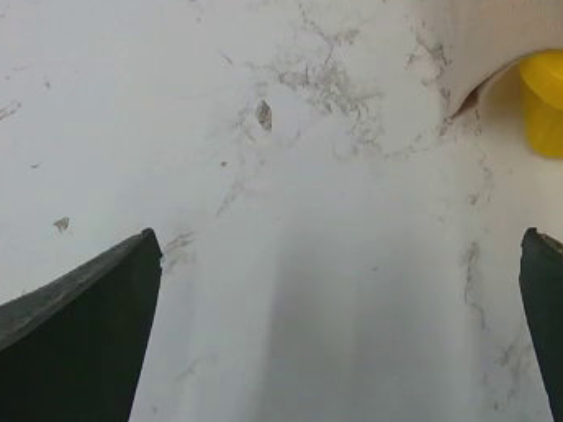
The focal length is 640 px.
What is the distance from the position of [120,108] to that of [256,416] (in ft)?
0.41

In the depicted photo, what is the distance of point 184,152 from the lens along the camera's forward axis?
23.7cm

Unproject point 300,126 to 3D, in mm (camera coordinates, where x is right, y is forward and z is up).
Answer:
(7, 238, 31)

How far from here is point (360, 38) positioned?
9.97 inches

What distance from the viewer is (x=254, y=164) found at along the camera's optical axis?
232 millimetres

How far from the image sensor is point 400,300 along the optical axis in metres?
0.20

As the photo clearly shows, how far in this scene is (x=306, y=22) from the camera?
0.852 ft

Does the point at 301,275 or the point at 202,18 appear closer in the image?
the point at 301,275

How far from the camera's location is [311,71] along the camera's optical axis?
0.25 meters

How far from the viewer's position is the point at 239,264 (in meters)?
0.22

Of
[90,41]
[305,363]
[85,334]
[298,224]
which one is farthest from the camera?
[90,41]

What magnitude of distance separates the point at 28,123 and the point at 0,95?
0.02m

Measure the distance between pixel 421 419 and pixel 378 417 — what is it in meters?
0.01

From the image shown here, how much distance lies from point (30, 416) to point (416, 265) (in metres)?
0.14

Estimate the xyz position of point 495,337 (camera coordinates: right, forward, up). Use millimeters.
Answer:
(67, 197, -40)

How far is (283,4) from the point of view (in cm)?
26.5

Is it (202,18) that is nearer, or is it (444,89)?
(444,89)

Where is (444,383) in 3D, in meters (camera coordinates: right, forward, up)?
(0.049, 0.193, -0.052)

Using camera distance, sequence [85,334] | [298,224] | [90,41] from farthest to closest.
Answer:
1. [90,41]
2. [298,224]
3. [85,334]

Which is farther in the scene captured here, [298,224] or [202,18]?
[202,18]

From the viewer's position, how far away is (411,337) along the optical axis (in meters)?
0.20

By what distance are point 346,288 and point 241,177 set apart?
5.5cm

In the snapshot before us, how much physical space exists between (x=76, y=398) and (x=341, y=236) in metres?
0.12
